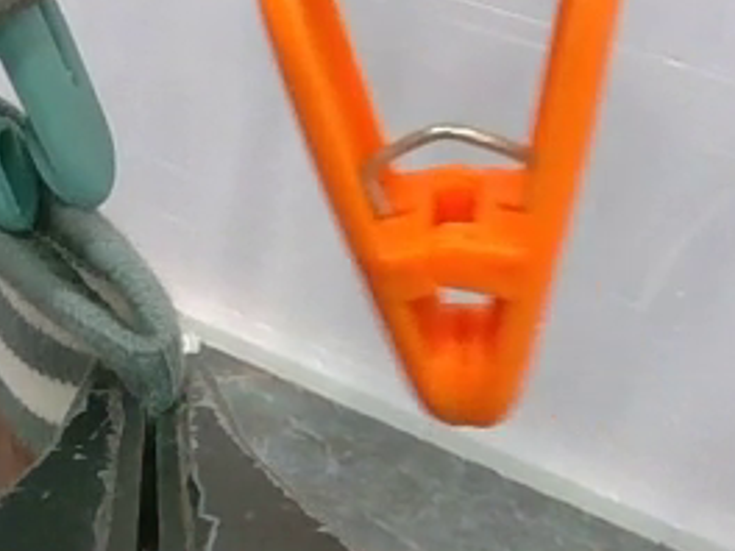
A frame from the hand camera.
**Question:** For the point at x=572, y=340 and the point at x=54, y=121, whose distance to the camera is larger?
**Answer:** the point at x=572, y=340

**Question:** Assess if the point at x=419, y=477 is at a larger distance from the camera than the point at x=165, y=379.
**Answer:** yes

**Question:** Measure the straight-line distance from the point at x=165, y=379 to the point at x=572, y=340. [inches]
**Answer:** 21.0in

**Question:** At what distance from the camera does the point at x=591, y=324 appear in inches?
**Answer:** 25.0in

